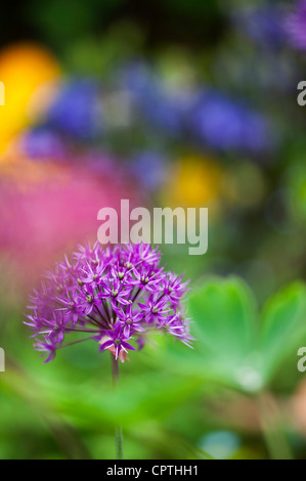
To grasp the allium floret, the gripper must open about 6.4 cm.
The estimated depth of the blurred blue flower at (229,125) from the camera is 96.5 cm.
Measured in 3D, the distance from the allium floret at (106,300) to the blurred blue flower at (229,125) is 60.5 cm.
